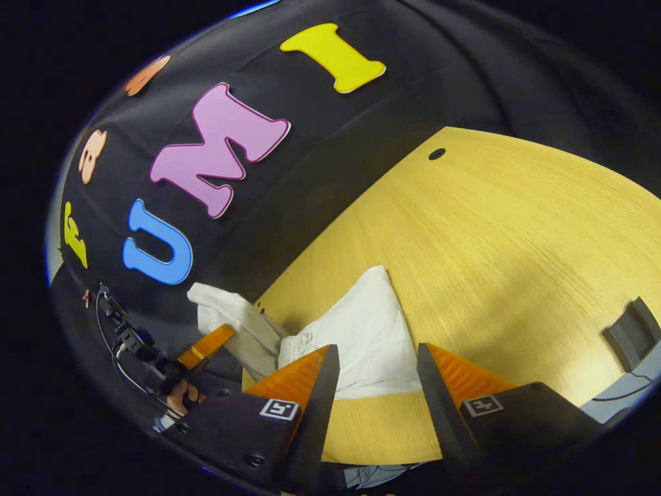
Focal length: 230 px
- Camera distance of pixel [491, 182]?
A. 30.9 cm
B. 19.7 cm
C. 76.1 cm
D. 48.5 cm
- A. 30.9 cm
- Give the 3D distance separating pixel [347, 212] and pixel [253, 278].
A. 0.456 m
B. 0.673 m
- A. 0.456 m
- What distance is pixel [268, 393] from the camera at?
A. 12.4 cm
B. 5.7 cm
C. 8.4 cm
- C. 8.4 cm
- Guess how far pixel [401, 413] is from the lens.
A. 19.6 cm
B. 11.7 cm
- A. 19.6 cm
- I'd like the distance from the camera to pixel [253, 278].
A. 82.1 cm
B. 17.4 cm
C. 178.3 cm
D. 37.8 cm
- A. 82.1 cm
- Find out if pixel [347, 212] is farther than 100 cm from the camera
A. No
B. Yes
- A. No
